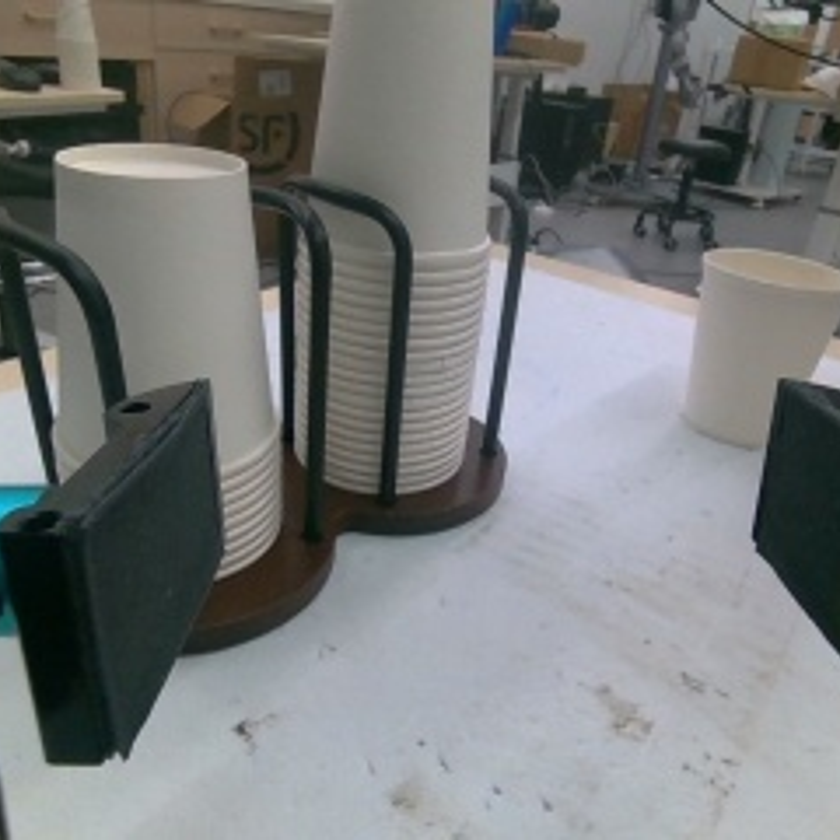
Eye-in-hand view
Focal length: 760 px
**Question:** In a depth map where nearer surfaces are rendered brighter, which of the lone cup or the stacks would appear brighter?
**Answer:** the stacks

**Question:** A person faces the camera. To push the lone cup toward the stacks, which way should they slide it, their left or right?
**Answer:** right

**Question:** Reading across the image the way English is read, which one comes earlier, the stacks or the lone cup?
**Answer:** the stacks

